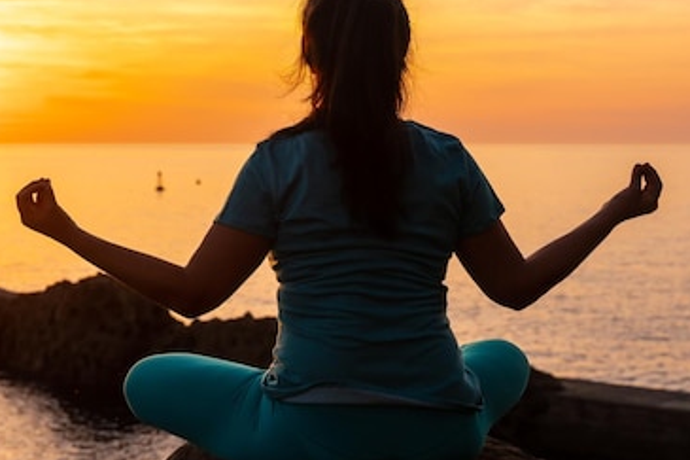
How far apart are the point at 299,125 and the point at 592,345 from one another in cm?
7073

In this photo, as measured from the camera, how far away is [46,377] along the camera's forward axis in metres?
54.0

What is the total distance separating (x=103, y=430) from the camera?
46241 millimetres

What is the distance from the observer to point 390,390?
4.39m

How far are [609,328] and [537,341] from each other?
7977 millimetres

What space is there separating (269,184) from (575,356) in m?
66.8

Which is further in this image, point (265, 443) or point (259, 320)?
point (259, 320)

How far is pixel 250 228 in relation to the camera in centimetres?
420

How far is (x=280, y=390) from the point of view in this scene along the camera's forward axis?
14.5ft

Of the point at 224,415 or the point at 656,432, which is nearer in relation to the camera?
the point at 224,415

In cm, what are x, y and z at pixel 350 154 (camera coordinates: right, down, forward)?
(2, -25, 421)

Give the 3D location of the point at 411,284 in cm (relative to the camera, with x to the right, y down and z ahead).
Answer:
(22, 18, 437)

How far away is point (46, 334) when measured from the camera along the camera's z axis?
54.9m

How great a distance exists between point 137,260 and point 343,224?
683 millimetres

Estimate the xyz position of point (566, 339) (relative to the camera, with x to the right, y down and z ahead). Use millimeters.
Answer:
(12673, 6277, 75702)

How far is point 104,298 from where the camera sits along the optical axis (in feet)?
175

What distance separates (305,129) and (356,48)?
1.23ft

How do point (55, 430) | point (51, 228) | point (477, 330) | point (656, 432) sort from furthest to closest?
point (477, 330) > point (55, 430) > point (656, 432) > point (51, 228)

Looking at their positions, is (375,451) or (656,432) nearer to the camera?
(375,451)

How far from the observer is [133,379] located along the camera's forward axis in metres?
4.75

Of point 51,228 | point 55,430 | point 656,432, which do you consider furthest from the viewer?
point 55,430

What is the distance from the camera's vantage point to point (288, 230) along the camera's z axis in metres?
4.24

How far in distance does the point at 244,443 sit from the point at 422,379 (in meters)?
0.70
